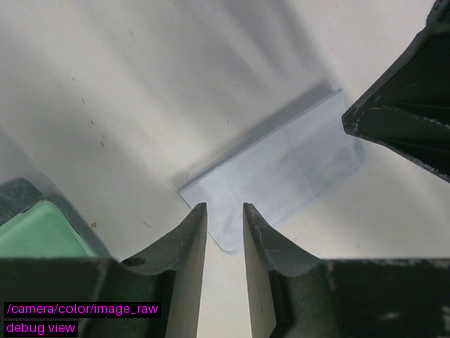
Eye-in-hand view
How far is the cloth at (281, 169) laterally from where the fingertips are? 43 mm to the right
